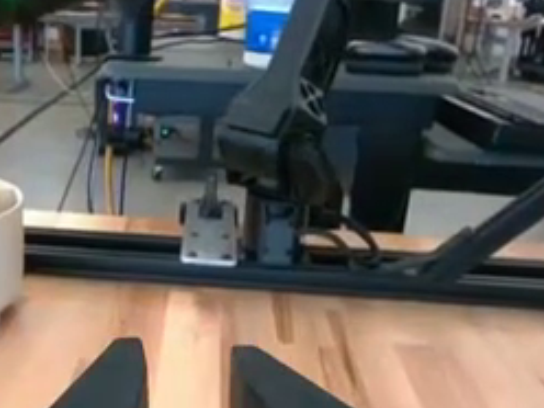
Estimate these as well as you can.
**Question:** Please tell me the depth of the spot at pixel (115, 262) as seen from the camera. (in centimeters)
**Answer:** I'd say 61.9 centimeters.

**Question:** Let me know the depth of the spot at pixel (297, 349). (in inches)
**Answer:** I'd estimate 21.0 inches.

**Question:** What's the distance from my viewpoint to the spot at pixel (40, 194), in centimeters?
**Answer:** About 303.8 centimeters.

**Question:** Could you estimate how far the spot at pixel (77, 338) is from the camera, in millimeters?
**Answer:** 510 millimeters, roughly.

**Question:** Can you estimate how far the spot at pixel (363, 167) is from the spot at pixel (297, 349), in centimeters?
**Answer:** Roughly 48.2 centimeters.

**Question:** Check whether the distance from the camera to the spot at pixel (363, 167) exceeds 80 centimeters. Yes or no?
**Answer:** Yes

